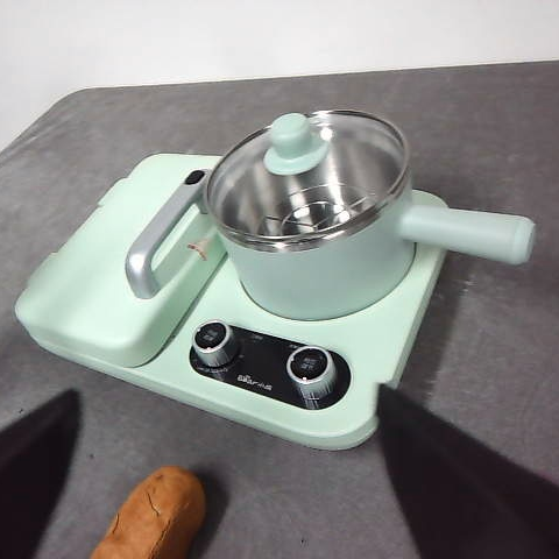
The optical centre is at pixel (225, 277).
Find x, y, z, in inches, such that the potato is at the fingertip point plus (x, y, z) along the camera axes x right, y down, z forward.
(-1.8, 5.3, 9.0)
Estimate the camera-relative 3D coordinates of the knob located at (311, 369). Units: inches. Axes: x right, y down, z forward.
(2.3, 2.5, 14.4)
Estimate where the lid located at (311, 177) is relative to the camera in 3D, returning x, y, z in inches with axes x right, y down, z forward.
(2.6, -3.0, 15.8)
